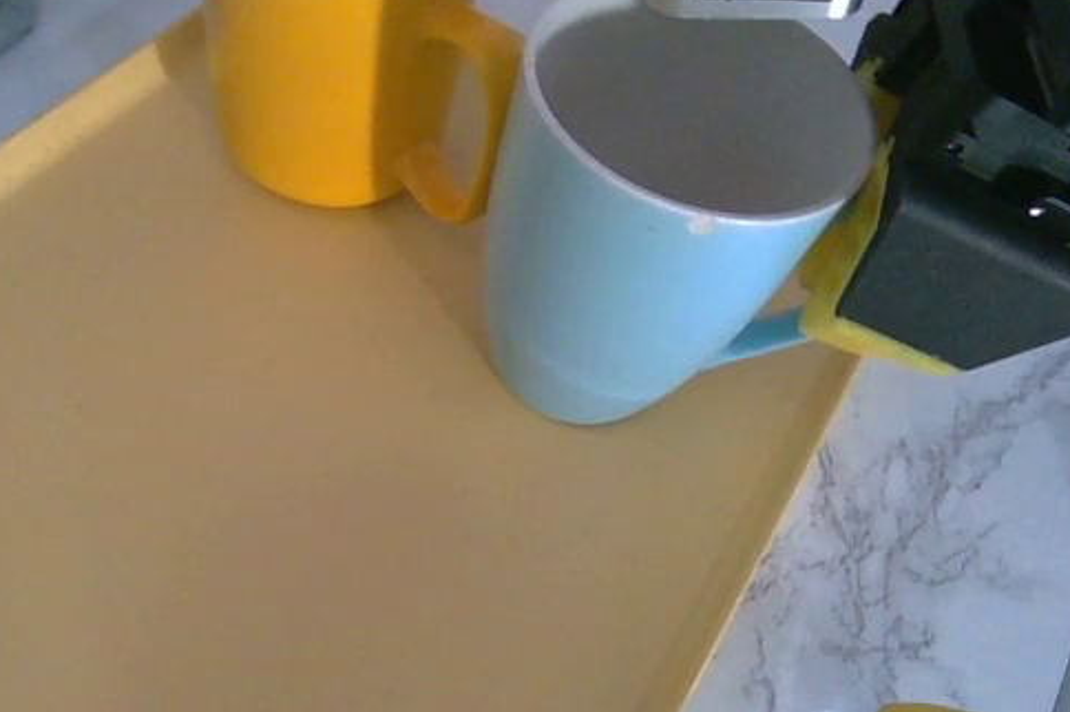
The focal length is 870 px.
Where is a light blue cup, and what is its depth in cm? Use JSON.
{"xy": [679, 155], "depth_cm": 23.0}
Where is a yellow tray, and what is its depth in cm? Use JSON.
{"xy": [135, 449], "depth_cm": 24.8}
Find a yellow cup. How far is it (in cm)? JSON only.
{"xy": [332, 45], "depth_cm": 23.3}
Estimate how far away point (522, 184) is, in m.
0.206
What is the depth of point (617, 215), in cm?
18.8
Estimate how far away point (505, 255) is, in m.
0.230
